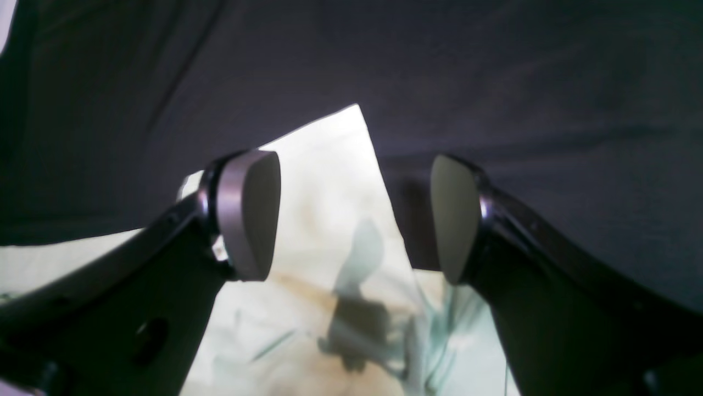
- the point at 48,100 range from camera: 33.9 cm.
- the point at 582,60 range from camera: 19.0 cm.
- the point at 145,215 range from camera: 29.0 cm.
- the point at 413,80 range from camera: 22.0 cm.
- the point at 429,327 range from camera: 20.8 cm.
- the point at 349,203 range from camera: 22.9 cm.
